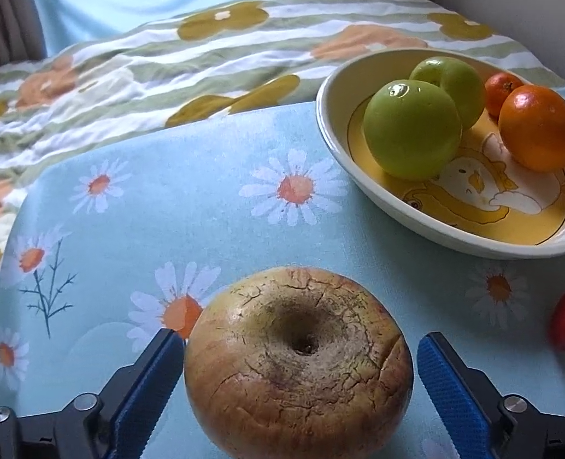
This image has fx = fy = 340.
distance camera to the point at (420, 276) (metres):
0.156
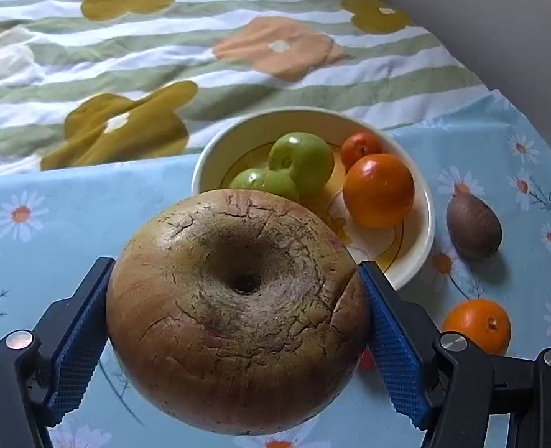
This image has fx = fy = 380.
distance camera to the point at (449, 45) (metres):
1.020
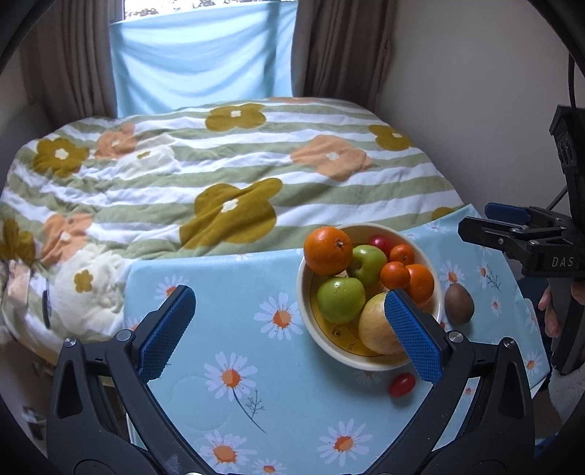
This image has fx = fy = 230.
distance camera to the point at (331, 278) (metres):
0.239
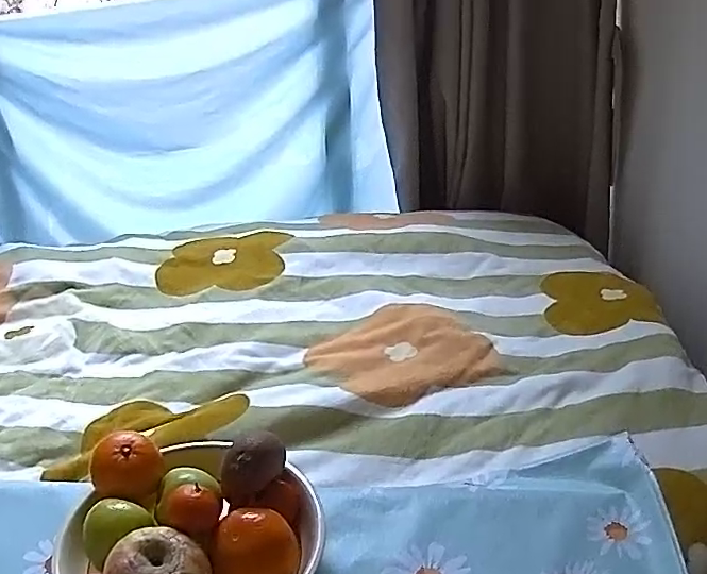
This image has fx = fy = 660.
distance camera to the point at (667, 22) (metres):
1.174
